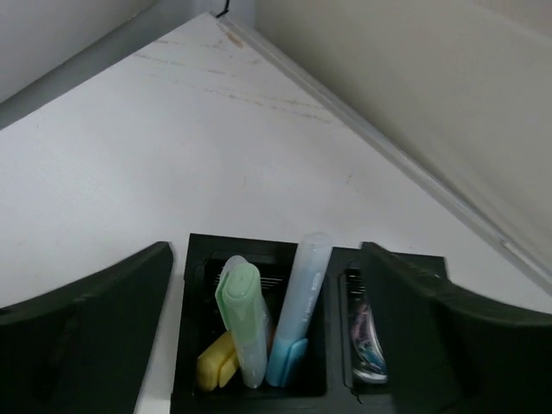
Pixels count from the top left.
What's the as-the-crow-flies distance from the surface at column 470, row 118 to the surface at column 246, row 312 in m? No need to be exact. Answer: Straight line: 0.37 m.
Are the camera and the surface at column 470, row 118 separated by more than 0.2 m? Answer: yes
Checking: how far is the surface at column 527, row 285 from the surface at column 342, row 124 in m? No need to be exact. Answer: 0.32 m or so.
Estimate how far from the lens the surface at column 342, row 124 is. (in m) No need to be exact. Answer: Roughly 0.45 m.
